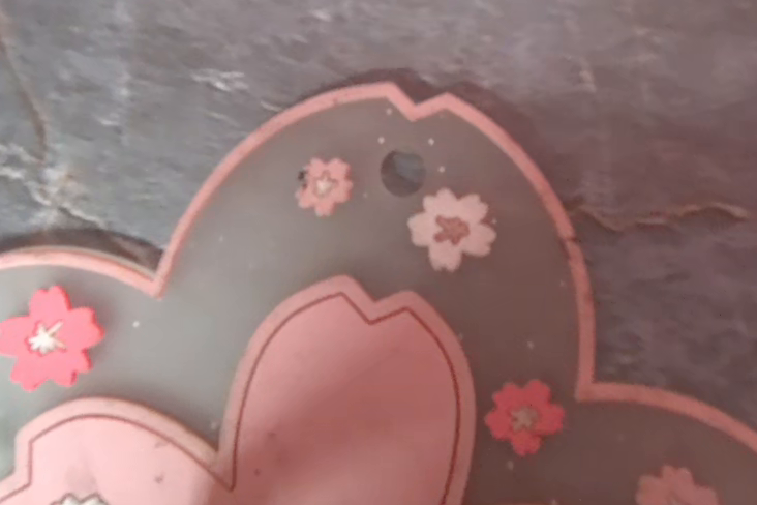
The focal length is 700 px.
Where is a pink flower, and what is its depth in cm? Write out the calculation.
Position in the image: (50, 337)
Endpoints: (12, 376), (86, 308)
Apparent span = √((86 - 12)² + (376 - 308)²) = 100 px
Real span ≈ 1.5 cm
Distance = focal length × real span / apparent span = 700 × 1.5 / 100 = 10.5 cm
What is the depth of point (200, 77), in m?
0.113
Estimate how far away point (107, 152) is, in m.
0.112
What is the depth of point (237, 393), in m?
0.105
